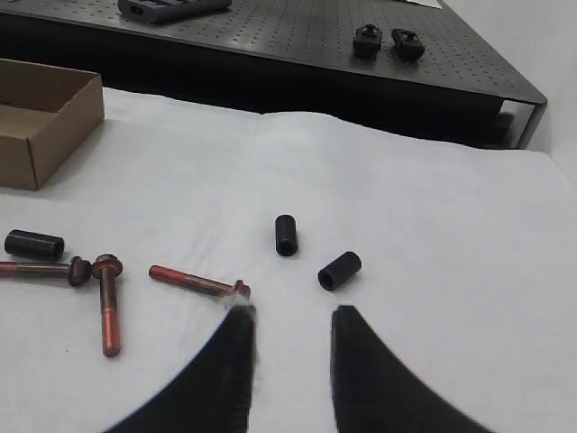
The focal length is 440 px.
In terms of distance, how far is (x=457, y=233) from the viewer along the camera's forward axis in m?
0.391

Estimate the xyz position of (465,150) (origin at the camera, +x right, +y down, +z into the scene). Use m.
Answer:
(0.204, -0.053, 0.517)

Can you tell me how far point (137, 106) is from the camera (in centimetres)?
48.0

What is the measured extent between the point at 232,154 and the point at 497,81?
0.421 m

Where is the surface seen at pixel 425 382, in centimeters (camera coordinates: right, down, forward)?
(8.1, 11.4, 26.9)

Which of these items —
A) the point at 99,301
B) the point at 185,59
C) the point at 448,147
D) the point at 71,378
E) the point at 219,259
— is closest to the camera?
the point at 71,378

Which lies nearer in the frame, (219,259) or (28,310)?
(28,310)

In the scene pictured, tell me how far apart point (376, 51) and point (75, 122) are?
410 millimetres

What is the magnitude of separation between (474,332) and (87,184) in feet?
1.054

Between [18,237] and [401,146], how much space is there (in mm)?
381

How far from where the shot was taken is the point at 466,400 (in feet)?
0.864

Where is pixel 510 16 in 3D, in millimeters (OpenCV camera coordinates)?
(363, -298, 732)

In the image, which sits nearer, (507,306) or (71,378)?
(71,378)

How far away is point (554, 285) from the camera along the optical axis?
0.355 meters

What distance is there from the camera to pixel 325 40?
2.190 feet

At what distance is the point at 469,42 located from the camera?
0.772 meters

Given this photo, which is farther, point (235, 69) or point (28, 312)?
point (235, 69)

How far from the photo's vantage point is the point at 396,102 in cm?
60.5

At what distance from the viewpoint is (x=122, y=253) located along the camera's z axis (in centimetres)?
31.3

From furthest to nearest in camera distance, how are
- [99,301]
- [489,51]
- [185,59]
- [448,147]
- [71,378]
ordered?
[489,51], [185,59], [448,147], [99,301], [71,378]

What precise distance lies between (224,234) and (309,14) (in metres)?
0.551

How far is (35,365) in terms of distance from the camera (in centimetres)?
24.1

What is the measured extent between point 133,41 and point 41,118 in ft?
0.664
